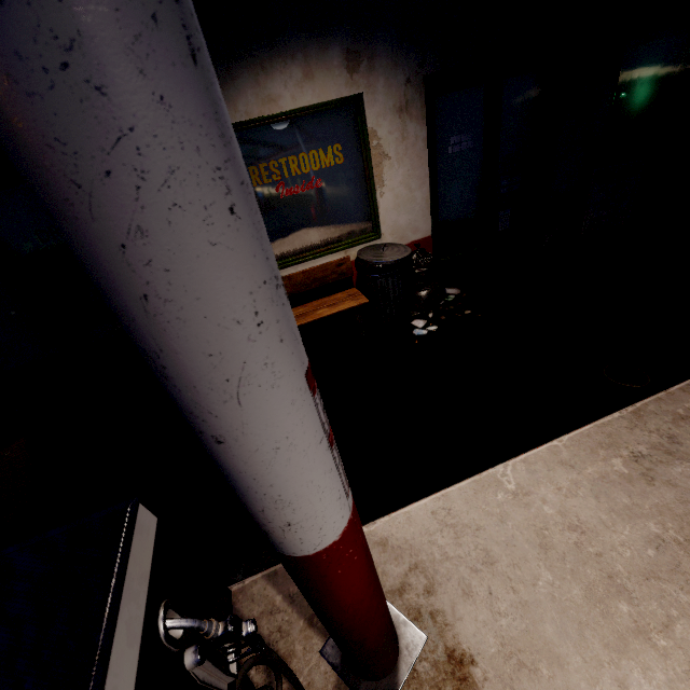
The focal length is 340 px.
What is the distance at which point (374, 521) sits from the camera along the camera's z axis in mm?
2355

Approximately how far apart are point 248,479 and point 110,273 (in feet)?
1.53

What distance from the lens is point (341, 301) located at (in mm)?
4375

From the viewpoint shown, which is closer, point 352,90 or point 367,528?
point 367,528

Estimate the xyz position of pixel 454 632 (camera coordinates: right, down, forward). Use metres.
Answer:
(0.57, 1.49, 1.79)

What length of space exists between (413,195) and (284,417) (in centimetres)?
440

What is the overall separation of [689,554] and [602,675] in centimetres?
84

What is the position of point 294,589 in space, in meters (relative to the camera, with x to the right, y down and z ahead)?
(-0.30, 1.48, 2.10)

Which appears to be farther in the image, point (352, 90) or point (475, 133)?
point (475, 133)

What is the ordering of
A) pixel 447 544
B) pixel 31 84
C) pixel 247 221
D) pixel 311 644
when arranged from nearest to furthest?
pixel 31 84 → pixel 247 221 → pixel 311 644 → pixel 447 544

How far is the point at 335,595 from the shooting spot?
42.3 inches

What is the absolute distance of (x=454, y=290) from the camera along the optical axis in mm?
4977

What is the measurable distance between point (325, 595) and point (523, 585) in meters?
1.44

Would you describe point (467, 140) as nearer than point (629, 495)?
No

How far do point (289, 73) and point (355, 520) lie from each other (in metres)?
4.01

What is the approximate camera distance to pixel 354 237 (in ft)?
14.8

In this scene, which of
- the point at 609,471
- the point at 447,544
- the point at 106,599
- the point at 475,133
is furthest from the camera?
the point at 475,133

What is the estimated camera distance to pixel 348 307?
13.9ft

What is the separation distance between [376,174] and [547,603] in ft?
13.7

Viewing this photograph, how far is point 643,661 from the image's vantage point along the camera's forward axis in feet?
5.20

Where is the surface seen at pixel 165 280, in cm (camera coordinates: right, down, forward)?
(-24, -8, 46)

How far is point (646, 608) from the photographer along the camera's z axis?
1.73 m

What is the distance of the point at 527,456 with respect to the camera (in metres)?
2.50
